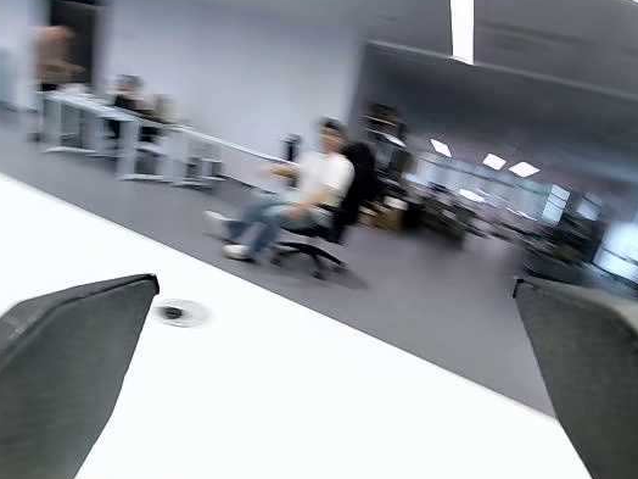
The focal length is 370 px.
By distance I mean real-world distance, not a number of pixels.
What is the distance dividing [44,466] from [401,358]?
0.411 metres

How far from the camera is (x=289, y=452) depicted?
0.251m

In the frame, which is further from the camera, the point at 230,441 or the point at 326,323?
the point at 326,323

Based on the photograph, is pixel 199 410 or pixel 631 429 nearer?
pixel 631 429

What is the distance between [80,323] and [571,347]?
0.092 m

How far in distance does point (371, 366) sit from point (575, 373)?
347 millimetres

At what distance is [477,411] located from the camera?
368mm

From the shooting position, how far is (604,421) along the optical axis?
0.060 meters

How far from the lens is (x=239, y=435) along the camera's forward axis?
0.253 metres

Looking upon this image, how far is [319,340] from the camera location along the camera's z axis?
416 millimetres

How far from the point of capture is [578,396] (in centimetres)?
6.6

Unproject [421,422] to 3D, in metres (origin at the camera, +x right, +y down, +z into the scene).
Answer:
(0.095, 0.168, 0.327)

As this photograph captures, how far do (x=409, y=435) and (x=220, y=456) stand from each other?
0.159 m

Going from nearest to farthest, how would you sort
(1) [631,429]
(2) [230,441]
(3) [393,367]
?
(1) [631,429] → (2) [230,441] → (3) [393,367]

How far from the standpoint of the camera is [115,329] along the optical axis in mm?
79

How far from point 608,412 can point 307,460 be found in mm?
234

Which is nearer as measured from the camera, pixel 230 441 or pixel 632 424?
pixel 632 424

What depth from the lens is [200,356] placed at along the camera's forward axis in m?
0.327

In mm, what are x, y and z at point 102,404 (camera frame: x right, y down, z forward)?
(-43, 33, 75)

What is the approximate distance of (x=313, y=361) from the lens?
1.214ft

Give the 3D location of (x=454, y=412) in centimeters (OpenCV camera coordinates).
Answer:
(13.6, 17.3, 35.4)

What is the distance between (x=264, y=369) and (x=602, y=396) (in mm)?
305

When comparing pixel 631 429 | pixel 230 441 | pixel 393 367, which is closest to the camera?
pixel 631 429
